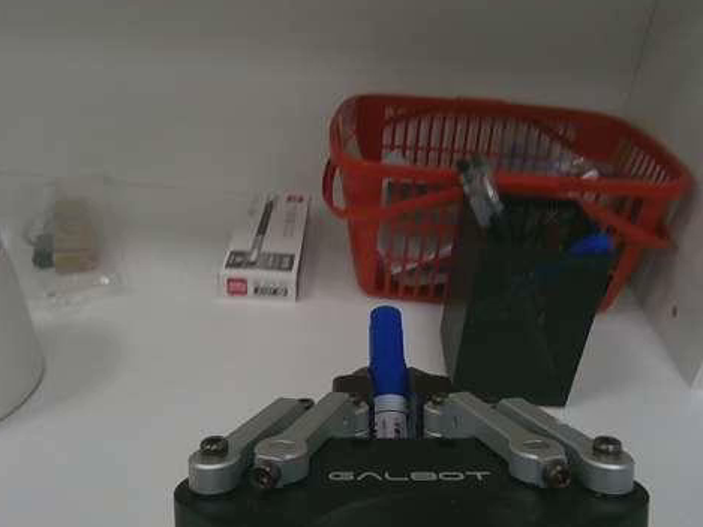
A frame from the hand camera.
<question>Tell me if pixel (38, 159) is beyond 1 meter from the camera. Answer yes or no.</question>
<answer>no</answer>
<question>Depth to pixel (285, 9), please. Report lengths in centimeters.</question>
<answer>50.2 centimeters</answer>
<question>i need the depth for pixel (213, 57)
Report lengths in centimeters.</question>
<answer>52.7 centimeters</answer>
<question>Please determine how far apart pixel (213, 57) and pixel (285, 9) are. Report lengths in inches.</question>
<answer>3.1 inches</answer>
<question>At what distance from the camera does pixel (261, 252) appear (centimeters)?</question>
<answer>45.3 centimeters</answer>
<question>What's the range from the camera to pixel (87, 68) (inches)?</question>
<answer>21.3 inches</answer>
